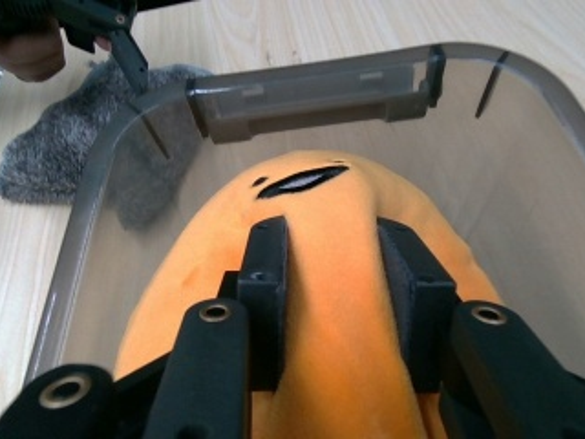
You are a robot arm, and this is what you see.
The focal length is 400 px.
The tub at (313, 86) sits 15.6 cm from the camera.
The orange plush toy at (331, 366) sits 7.8 cm from the camera.
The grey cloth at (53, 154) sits 26.7 cm from the camera.
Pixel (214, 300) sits 7.4 cm from the camera.
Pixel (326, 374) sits 7.8 cm from the camera.
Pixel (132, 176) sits 15.4 cm from the camera.
